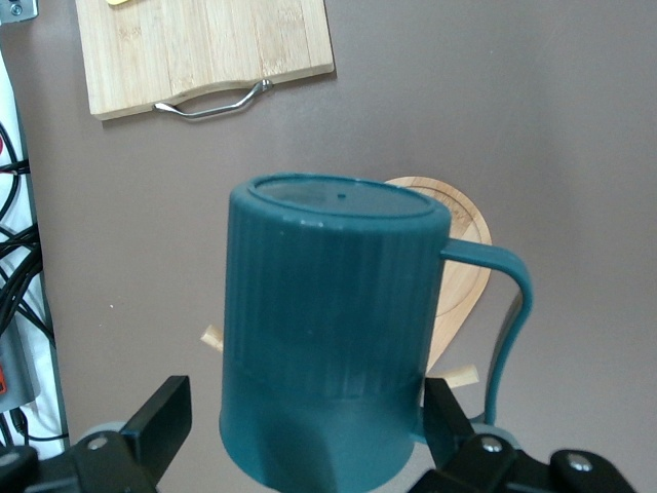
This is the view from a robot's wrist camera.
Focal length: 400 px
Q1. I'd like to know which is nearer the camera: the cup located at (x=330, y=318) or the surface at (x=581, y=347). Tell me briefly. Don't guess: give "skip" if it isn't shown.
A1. The cup located at (x=330, y=318), I think.

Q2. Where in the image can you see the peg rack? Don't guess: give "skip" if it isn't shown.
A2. skip

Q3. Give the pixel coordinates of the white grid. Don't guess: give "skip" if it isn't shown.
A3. skip

